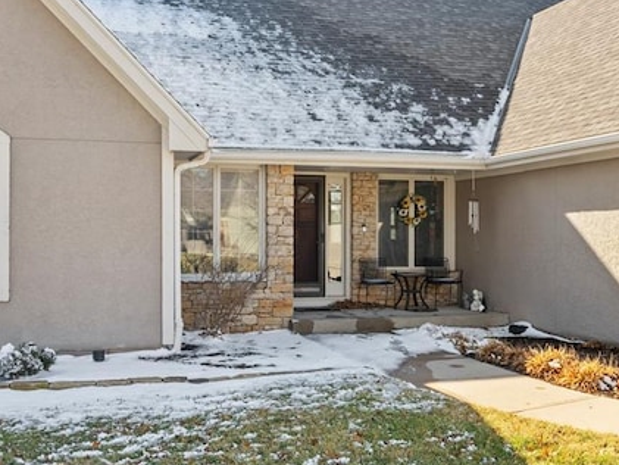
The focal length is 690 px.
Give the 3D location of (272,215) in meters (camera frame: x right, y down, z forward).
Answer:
(-0.59, -0.27, 11.19)

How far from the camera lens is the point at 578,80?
36.6 ft

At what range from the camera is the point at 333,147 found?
1096 cm

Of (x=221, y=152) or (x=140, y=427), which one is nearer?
(x=140, y=427)

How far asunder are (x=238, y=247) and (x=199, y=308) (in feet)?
4.03

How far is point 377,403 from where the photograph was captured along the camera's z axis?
6.72 metres

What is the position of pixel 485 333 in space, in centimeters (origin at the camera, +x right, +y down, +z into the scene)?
(285, 163, 1115)

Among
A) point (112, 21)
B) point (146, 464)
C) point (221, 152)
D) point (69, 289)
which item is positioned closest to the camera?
point (146, 464)

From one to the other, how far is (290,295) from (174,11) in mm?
6099

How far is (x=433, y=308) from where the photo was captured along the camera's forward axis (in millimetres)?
12832

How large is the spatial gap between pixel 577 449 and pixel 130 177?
591 centimetres

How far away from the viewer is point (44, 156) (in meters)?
8.33

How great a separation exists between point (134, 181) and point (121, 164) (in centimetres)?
27

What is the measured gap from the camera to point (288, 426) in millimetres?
5997

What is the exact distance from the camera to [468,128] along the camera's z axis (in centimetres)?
1231

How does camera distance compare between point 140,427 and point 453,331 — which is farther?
point 453,331

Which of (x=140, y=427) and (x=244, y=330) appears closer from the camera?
(x=140, y=427)

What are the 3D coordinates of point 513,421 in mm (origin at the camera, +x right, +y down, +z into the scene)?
(1816, 1679, 6123)

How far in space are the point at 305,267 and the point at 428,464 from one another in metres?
8.12

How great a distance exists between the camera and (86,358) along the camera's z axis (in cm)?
836

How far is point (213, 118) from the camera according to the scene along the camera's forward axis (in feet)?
36.0

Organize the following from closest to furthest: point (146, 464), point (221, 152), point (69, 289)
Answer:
point (146, 464) → point (69, 289) → point (221, 152)

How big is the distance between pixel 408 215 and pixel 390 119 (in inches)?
78.9
